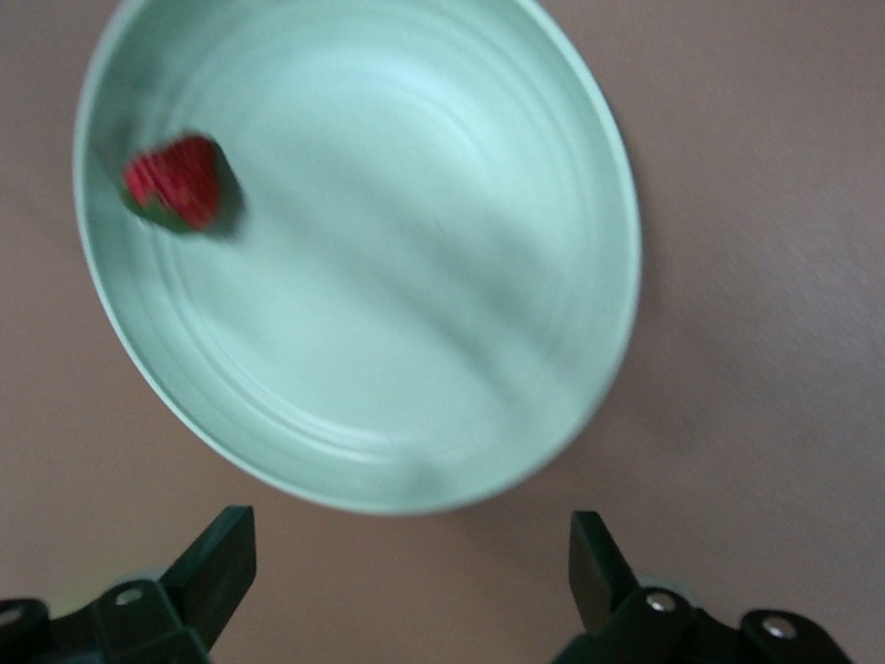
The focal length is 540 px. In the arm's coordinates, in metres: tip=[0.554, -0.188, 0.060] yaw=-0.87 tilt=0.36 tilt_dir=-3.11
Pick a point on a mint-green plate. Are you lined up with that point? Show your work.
Mint-green plate: pixel (415, 275)
Spot straight below the gripper: (448, 453)
Gap right in the image: about -0.012 m
Gap up in the image: about 0.068 m
Image right, in the arm's axes = (cos(yaw), sin(yaw)) = (cos(-0.87), sin(-0.87)) = (0.645, -0.764)
Image up, in the arm's axes = (-sin(yaw), cos(yaw)) = (0.764, 0.645)
Move = gap right * image right + gap up * image up = -0.012 * (0.645, -0.764) + 0.068 * (0.764, 0.645) = (0.044, 0.053) m
New position = tip + move = (0.554, -0.188) + (0.044, 0.053) = (0.598, -0.135) m
Length of the move = sqrt(0.044^2 + 0.053^2) = 0.069 m
Lined up (within 0.02 m)? 0.069 >= 0.02, so no
